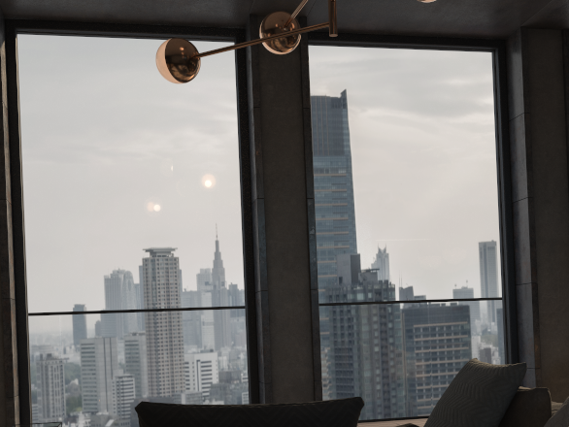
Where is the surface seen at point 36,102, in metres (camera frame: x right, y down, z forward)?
(-1.59, -0.70, 5.79)

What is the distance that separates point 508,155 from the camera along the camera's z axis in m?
6.28

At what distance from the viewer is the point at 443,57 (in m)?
6.34

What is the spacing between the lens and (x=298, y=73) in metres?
5.85

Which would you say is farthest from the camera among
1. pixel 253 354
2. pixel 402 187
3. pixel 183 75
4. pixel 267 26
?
pixel 402 187

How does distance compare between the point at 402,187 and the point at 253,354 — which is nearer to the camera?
the point at 253,354

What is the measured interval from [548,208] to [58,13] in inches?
138

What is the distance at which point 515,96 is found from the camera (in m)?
6.21

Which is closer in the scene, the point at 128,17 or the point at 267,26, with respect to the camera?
the point at 267,26

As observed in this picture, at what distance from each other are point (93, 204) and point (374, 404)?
233 cm

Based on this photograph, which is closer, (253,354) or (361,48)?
(253,354)

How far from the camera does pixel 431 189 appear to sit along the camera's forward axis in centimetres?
618

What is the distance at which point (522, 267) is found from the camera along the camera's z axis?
19.8 feet

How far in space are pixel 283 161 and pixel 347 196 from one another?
0.59 meters

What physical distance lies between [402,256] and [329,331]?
753mm

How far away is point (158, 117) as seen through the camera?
5917mm

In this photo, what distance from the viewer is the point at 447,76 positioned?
632cm

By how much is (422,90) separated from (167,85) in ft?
5.91

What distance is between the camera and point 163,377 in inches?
223

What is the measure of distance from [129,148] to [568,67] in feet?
10.2

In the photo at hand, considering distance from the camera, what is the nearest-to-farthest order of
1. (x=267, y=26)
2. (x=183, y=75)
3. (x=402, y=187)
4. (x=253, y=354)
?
1. (x=183, y=75)
2. (x=267, y=26)
3. (x=253, y=354)
4. (x=402, y=187)

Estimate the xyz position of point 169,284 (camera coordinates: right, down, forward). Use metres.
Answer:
(-0.77, 0.48, 5.77)

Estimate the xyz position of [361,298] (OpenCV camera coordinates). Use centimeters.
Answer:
(54, 59, 598)
